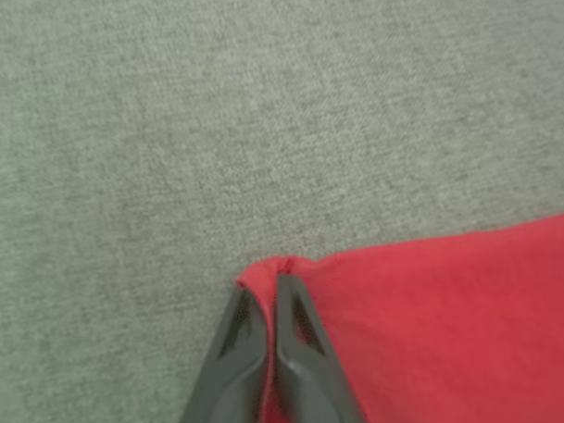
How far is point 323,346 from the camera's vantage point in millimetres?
79

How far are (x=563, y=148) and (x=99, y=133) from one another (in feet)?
0.367

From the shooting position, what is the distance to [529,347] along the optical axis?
9.3 centimetres

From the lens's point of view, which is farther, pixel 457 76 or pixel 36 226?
pixel 457 76

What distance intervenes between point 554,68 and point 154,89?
0.105 m

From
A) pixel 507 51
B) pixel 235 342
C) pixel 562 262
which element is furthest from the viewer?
pixel 507 51

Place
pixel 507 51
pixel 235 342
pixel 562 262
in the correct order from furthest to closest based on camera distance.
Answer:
pixel 507 51
pixel 562 262
pixel 235 342

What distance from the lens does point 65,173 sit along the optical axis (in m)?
0.097

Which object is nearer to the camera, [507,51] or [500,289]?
[500,289]

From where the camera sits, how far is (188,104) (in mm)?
109

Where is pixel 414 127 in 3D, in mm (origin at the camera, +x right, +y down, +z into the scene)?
(32, -20, 114)

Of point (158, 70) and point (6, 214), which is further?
point (158, 70)

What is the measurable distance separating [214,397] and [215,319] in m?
0.022

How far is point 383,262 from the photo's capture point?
0.098m

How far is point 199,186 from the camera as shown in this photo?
0.100 metres

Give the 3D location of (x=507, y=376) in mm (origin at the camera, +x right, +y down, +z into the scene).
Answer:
(46, 33, 90)

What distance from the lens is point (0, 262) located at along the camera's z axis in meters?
0.087

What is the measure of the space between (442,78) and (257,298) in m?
0.076

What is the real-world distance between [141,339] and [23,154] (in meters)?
0.050

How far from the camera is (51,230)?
9.1 cm

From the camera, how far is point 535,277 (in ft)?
0.330

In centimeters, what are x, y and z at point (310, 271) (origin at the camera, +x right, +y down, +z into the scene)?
(0.6, 1.3, 9.5)
